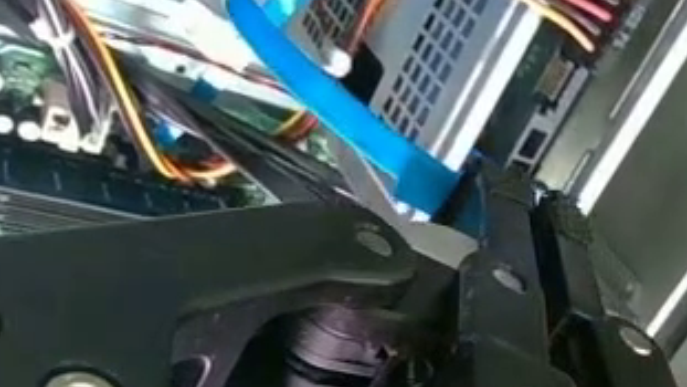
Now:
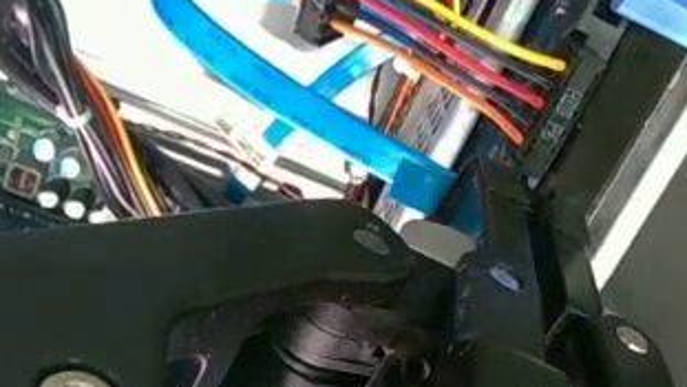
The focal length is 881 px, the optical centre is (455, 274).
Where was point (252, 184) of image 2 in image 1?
[219, 84]
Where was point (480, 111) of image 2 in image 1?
[548, 23]
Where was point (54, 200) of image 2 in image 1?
out of view
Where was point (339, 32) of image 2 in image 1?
out of view
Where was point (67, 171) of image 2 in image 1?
out of view
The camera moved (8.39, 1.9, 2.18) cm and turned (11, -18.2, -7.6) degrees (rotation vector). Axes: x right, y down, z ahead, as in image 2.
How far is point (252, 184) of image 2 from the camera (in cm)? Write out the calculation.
Same point in image 1: (219, 84)
Lens distortion: small
With the camera's turn undone = (219, 84) rotated by (-11, 18.2, 7.6) degrees = (521, 250)
Parallax in x = 521 - 252 = 269 px
Pixels from centre = 521 - 455 = 66 px
Depth = (focal length * move right - pixels from centre * move ahead) / parallax = (881 * 8.39 - 66 * 2.18) / 269 = (7391.59 - 143.88) / 269 = 7247.71 / 269 = 26.9 cm
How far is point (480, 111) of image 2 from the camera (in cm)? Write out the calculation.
Same point in image 1: (548, 23)
Lens distortion: small
With the camera's turn undone = (548, 23) rotated by (-11, 18.2, 7.6) degrees = (867, 219)
Parallax in x = 867 - 480 = 387 px
Pixels from centre = 867 - 455 = 412 px
Depth = (focal length * move right - pixels from centre * move ahead) / parallax = (881 * 8.39 - 412 * 2.18) / 387 = (7391.59 - 898.16) / 387 = 6493.43 / 387 = 16.8 cm
